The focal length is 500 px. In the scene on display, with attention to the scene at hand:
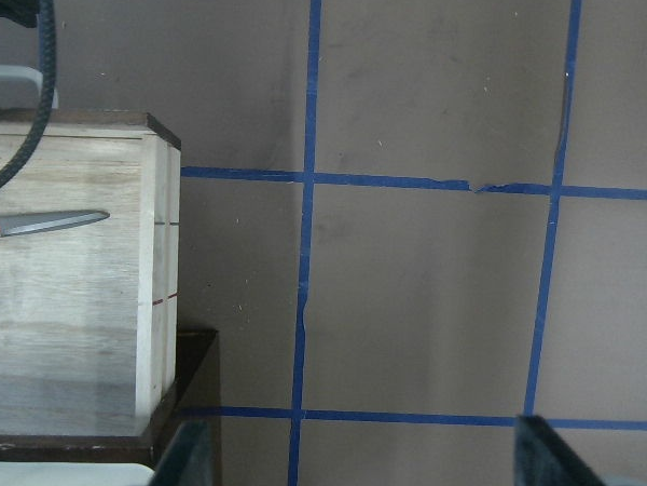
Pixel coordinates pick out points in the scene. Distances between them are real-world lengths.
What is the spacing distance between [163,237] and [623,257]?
43.2 centimetres

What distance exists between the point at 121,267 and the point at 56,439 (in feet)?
0.402

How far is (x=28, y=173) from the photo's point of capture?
1.184 feet

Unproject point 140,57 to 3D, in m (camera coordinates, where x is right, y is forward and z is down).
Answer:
(-0.165, 0.452, -0.167)

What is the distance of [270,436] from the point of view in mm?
508

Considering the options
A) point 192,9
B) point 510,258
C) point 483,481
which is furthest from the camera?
point 483,481

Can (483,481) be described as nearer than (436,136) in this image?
No

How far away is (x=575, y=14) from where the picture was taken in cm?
45.7

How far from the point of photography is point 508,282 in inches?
19.37

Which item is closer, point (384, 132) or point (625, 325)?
point (384, 132)

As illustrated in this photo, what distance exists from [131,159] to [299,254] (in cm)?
19.1

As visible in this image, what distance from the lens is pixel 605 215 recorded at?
48.5cm

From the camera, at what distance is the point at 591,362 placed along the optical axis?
50.7 cm

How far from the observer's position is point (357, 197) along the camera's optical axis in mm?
475

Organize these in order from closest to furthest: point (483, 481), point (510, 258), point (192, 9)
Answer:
point (192, 9) → point (510, 258) → point (483, 481)

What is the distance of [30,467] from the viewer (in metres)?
0.278

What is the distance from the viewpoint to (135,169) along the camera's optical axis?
1.158 feet

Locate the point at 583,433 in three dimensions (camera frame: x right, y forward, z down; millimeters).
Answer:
(270, 518, 198)

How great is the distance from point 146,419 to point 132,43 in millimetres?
326

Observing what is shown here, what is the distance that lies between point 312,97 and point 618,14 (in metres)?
0.290

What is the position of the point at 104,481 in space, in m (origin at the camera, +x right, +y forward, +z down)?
(-0.119, 0.270, 0.130)

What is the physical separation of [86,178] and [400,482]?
0.419 metres
